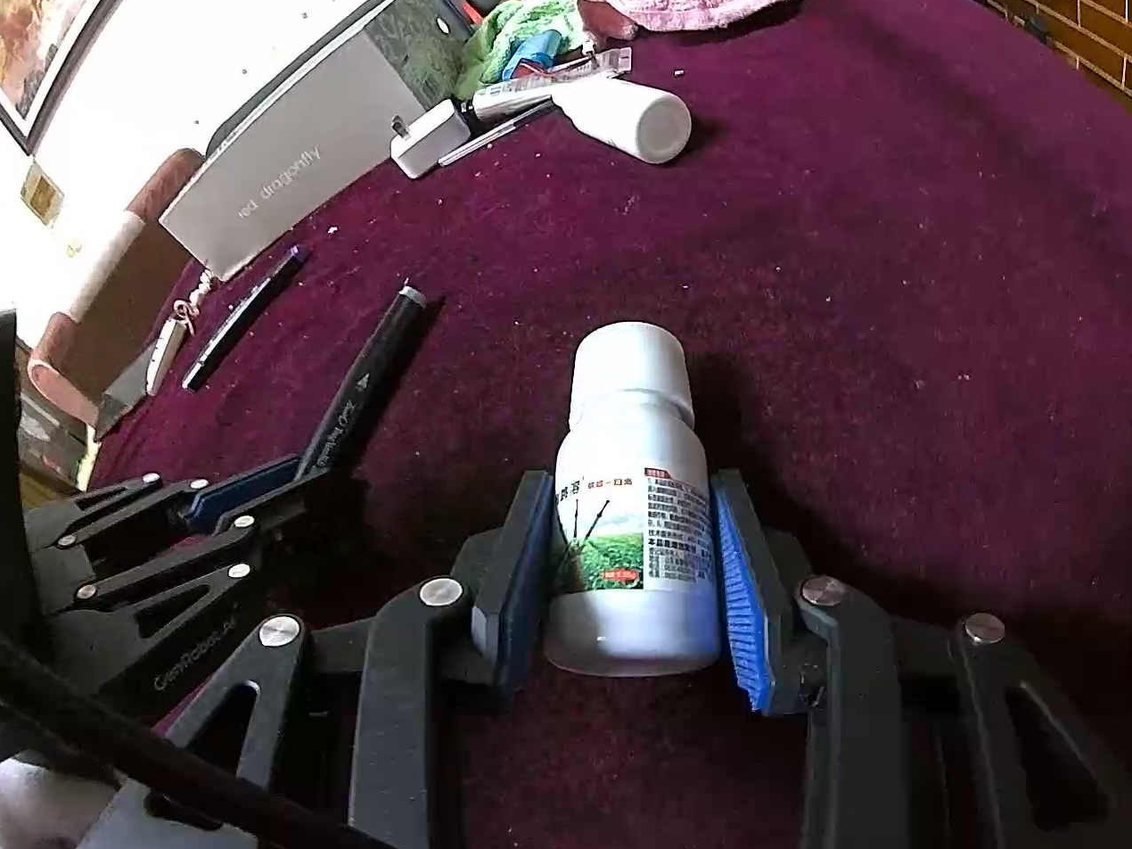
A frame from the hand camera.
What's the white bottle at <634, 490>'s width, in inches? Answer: That'd be about 1.2 in.
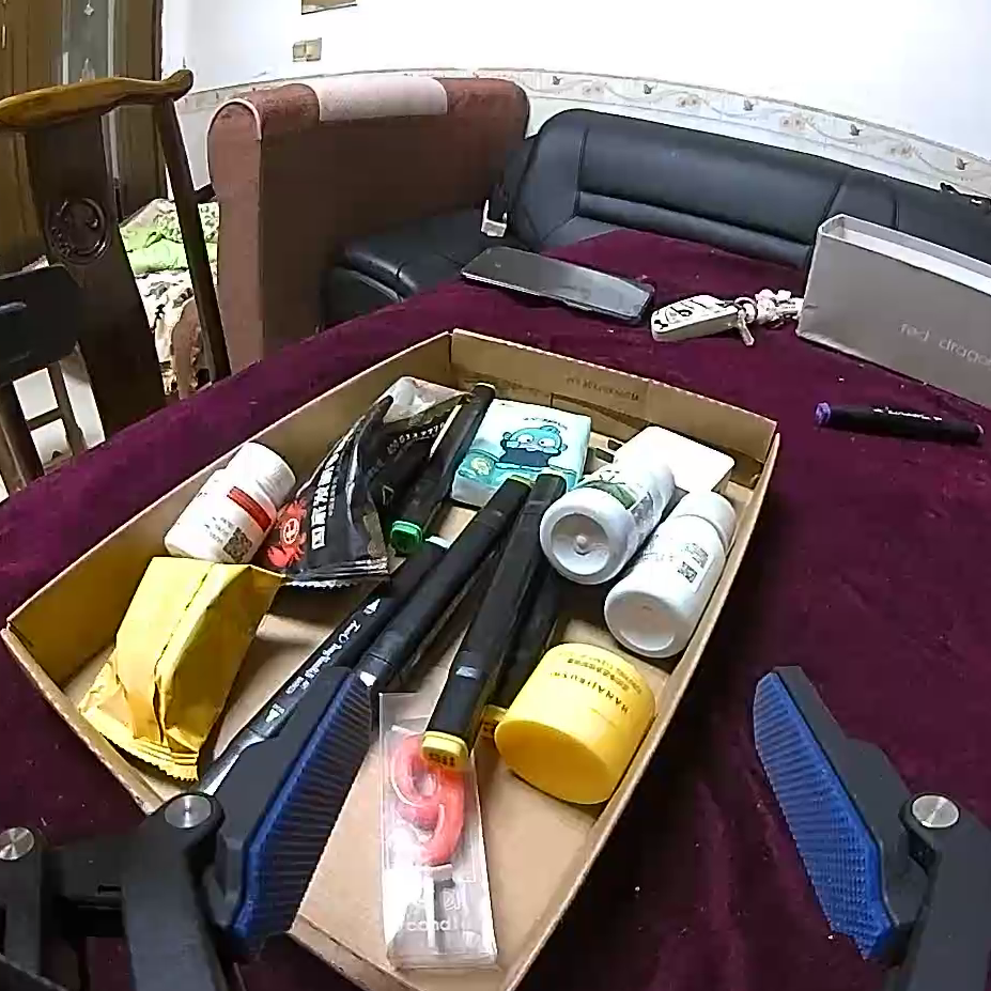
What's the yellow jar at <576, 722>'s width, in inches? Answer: That'd be about 1.5 in.
